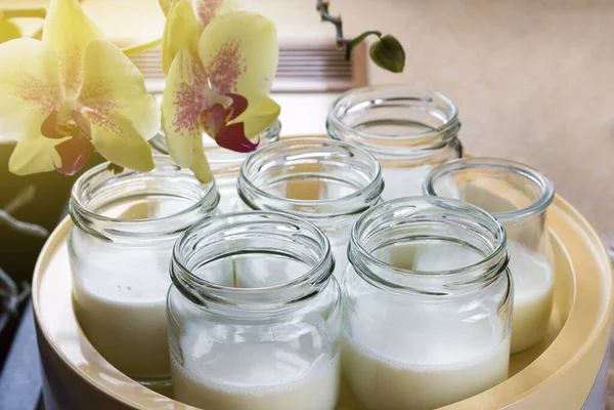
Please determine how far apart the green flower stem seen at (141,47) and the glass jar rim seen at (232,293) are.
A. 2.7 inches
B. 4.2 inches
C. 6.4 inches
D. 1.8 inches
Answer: B
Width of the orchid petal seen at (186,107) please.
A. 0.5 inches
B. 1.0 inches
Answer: B
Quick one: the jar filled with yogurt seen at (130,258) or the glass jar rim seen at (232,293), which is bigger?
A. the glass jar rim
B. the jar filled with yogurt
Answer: B
